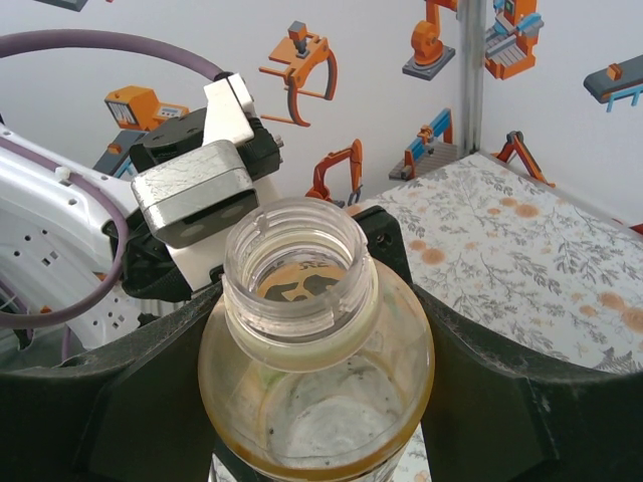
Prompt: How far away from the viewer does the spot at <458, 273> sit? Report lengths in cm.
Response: Roughly 64.2 centimetres.

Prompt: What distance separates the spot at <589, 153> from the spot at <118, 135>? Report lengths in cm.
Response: Roughly 81.7 centimetres.

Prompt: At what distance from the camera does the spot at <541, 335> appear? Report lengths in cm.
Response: Roughly 52.8 centimetres.

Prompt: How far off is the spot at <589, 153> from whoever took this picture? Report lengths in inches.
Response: Roughly 27.0 inches.

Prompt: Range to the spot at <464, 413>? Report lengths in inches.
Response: Roughly 3.3 inches.

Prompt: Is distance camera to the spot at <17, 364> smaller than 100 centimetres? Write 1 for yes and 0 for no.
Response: 1

